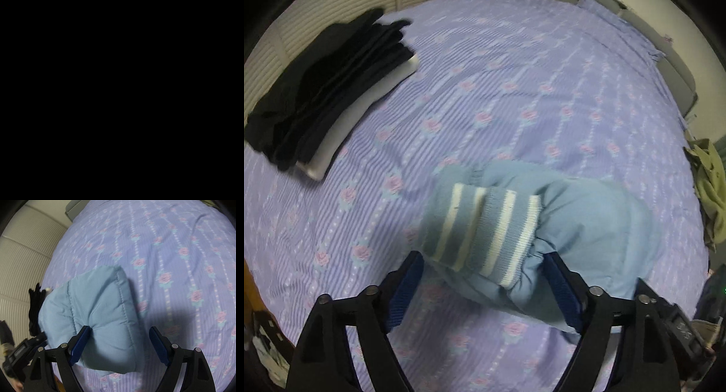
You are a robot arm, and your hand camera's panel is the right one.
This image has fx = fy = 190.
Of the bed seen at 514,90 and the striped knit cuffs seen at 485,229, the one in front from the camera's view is the striped knit cuffs.
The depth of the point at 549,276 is 0.096 m.
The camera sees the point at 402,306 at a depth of 0.072 m.
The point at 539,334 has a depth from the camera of 0.149 m.
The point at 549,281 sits 0.094 m from the camera.
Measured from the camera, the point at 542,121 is 0.216 m away.
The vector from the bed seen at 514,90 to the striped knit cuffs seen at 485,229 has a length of 0.217 m.
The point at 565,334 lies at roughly 0.150 m from the camera.
